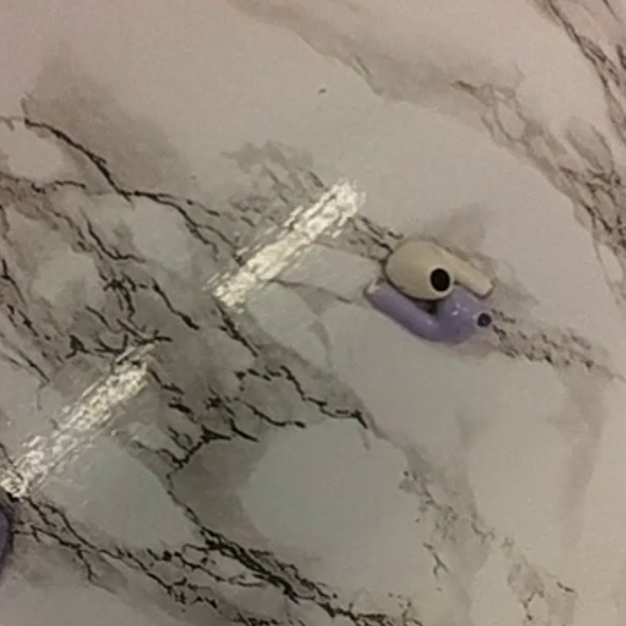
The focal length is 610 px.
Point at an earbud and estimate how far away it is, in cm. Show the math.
Position in the image: (420, 270)
Edges: (426, 300), (450, 254)
Size in the image = √((450 − 426)² + (300 − 254)²) = 52 px
Real size ≈ 1.3 cm
Depth = focal length × real size ÷ size in the image = 610 × 1.3 ÷ 52 = 15.2 cm
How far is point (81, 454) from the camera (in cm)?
15.4
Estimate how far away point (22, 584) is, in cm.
15.5
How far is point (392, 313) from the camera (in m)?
0.16
